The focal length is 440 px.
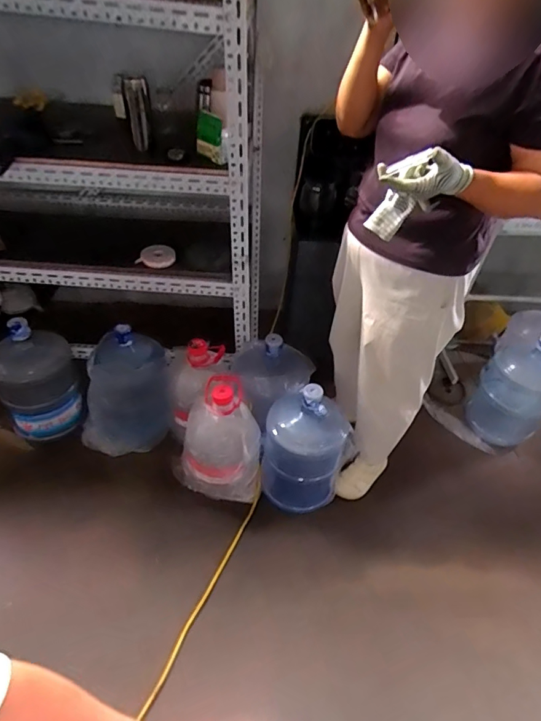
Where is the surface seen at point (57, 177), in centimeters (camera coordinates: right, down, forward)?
(-54.5, -46.8, 112.6)

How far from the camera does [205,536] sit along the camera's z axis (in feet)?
4.626

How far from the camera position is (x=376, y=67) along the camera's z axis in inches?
36.46

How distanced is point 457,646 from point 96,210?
1920 mm

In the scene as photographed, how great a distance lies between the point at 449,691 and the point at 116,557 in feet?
3.326

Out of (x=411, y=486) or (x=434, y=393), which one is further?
(x=434, y=393)

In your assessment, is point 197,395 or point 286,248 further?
point 286,248

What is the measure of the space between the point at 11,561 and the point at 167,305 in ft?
3.980

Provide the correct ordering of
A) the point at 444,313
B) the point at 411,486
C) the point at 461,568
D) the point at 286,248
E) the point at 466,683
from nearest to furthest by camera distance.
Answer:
1. the point at 444,313
2. the point at 466,683
3. the point at 461,568
4. the point at 411,486
5. the point at 286,248

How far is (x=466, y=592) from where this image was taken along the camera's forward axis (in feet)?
4.432

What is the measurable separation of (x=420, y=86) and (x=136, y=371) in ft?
3.605

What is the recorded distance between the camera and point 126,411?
1522mm

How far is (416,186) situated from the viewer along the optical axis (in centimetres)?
77.6

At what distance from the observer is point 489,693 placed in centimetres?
118.0

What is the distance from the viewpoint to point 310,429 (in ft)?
4.312

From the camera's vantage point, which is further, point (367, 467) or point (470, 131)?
point (367, 467)

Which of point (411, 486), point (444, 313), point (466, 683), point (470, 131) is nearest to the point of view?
point (470, 131)

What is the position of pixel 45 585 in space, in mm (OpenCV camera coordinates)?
(-680, 682, 1332)

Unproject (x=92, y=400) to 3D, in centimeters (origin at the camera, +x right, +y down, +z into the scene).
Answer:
(-59.6, 13.5, 147.4)

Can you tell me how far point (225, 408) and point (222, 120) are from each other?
2.570 feet

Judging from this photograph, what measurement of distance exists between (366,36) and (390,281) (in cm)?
49.5

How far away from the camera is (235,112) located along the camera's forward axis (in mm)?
1084

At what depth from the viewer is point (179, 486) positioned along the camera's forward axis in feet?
4.937
